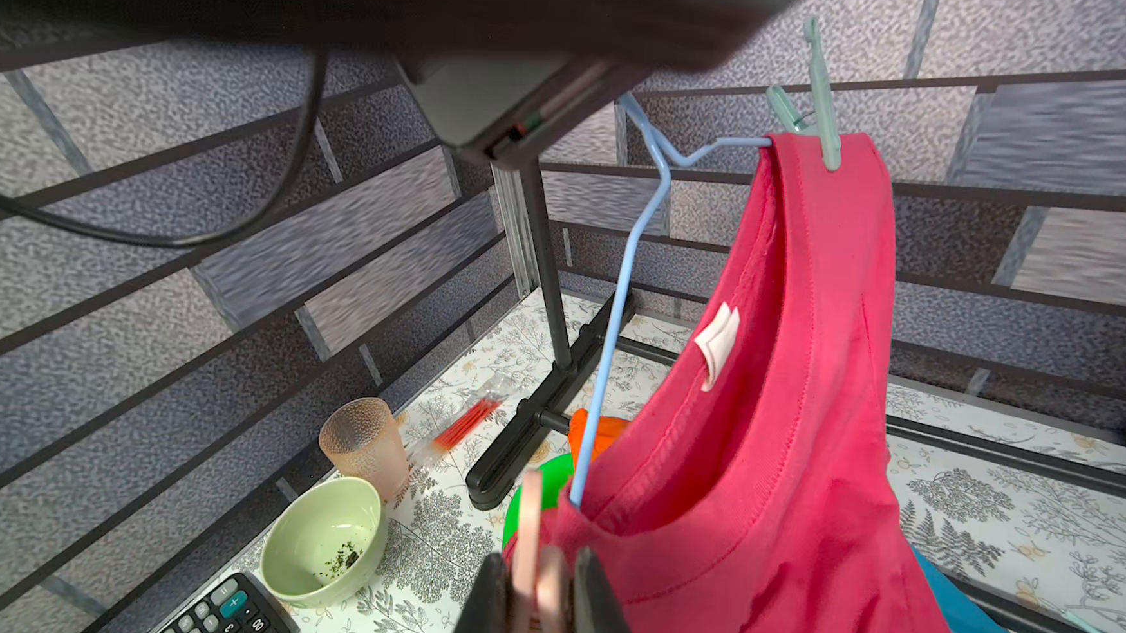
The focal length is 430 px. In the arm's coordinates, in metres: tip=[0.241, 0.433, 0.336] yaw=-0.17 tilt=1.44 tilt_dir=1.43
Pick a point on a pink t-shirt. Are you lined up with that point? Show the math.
Pink t-shirt: pixel (737, 520)
Where the gripper would land, going straight down: (537, 575)
Offset right in the image ≈ 0.063 m
Offset up in the image ≈ 0.044 m
Image right, in the arm's axes = (cos(yaw), sin(yaw)) = (cos(-0.17), sin(-0.17)) = (0.986, -0.169)
Image up, in the arm's axes = (-sin(yaw), cos(yaw)) = (0.169, 0.986)
Move = offset right × image right + offset up × image up = 0.063 × (0.986, -0.169) + 0.044 × (0.169, 0.986) = (0.070, 0.033) m
New position = tip + move = (0.241, 0.433) + (0.070, 0.033) = (0.311, 0.466) m
Distance to move = √(0.070² + 0.033²) = 0.077 m
Lined up (within 0.02 m)? 0.077 ≥ 0.02, so no
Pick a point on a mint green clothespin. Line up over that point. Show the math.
Mint green clothespin: pixel (832, 141)
Where the gripper would land, going straight down: (537, 575)
Offset right in the image ≈ 0.168 m
Offset up in the image ≈ 0.207 m
Image right, in the arm's axes = (cos(yaw), sin(yaw)) = (cos(-0.17), sin(-0.17)) = (0.986, -0.169)
Image up, in the arm's axes = (-sin(yaw), cos(yaw)) = (0.169, 0.986)
Move = offset right × image right + offset up × image up = 0.168 × (0.986, -0.169) + 0.207 × (0.169, 0.986) = (0.201, 0.176) m
New position = tip + move = (0.241, 0.433) + (0.201, 0.176) = (0.442, 0.609) m
Distance to move = √(0.201² + 0.176²) = 0.267 m
Lined up already (within 0.02 m)? 0.267 ≥ 0.02, so no
